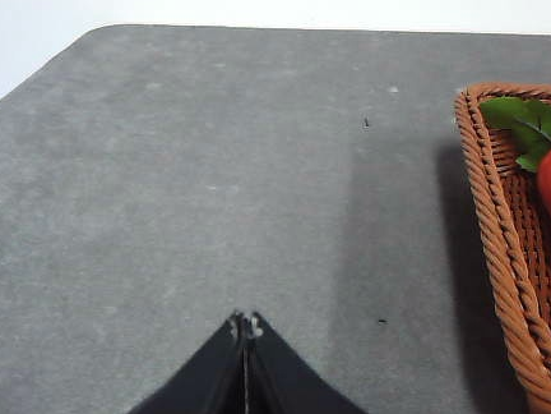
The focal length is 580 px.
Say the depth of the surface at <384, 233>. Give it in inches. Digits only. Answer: 14.5
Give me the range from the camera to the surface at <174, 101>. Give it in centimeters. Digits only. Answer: 54.2
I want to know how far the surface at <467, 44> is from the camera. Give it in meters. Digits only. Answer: 0.696
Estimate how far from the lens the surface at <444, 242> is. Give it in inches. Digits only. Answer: 14.2
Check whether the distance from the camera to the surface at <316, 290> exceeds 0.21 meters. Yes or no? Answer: yes
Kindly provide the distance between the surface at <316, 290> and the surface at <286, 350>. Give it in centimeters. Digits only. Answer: 21.5
